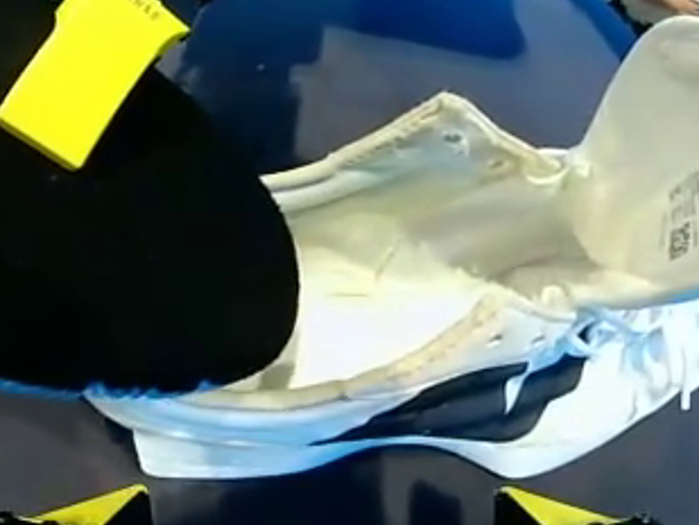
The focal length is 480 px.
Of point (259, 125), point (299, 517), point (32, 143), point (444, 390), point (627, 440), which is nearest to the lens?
point (32, 143)

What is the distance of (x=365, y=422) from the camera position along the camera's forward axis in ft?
0.412

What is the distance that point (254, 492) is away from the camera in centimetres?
17.4

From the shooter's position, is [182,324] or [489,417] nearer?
[182,324]

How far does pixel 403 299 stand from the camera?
194mm

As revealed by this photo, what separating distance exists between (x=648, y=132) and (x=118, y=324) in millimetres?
134

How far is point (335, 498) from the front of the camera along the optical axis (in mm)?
177

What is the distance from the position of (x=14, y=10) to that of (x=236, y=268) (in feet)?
0.256

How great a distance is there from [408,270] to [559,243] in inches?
2.42

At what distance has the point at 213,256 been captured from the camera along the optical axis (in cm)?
9.9

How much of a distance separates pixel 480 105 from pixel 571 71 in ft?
0.396

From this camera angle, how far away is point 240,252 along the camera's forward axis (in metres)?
0.106

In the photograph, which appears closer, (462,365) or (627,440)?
(462,365)

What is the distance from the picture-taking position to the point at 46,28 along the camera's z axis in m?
0.078

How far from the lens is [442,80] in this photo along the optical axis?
12.44 inches

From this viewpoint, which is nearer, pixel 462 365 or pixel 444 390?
pixel 462 365

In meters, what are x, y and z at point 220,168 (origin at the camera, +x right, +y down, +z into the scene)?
(-0.030, -0.023, 0.109)

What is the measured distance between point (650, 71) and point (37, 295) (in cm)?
14.2

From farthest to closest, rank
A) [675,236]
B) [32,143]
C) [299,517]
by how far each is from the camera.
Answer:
[299,517]
[675,236]
[32,143]

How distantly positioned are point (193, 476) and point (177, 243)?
4.69 inches

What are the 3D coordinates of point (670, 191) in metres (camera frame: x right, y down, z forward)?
(0.086, -0.021, 0.106)

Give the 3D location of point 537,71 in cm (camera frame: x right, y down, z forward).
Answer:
(15.0, -15.5, 34.1)

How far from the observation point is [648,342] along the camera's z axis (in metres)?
0.155
